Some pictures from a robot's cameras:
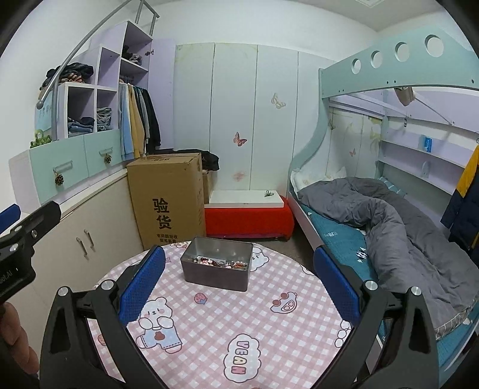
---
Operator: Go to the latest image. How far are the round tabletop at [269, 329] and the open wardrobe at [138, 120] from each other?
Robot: Approximately 1.398 m.
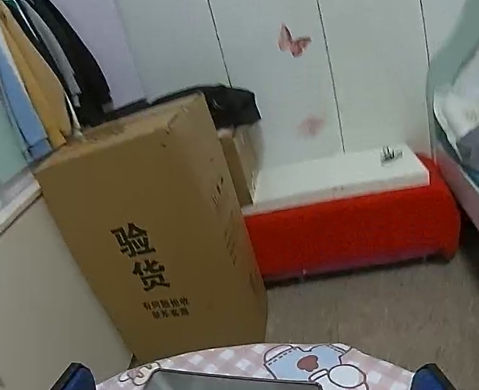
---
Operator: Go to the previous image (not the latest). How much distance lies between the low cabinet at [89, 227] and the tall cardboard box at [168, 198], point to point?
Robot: It comes to 0.513 m.
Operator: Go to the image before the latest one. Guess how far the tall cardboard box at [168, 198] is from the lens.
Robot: The camera is 1.071 m from the tall cardboard box at [168, 198].
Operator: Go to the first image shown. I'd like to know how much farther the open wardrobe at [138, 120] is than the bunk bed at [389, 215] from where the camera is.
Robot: 0.354 m farther.
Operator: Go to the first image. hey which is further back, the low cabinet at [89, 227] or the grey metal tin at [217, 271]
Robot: The low cabinet is the more distant one.
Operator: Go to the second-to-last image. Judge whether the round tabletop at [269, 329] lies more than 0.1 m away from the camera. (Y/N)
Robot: Y.
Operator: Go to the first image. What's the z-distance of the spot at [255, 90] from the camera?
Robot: 1.479 m or so.
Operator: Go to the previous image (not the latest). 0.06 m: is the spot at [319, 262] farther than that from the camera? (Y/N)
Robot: Y.
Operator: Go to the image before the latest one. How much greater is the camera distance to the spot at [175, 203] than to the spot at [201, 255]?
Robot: By about 0.632 m.
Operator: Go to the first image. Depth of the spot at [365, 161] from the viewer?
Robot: I'd say 1.722 m.
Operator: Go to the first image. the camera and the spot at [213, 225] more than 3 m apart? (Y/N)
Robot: N.
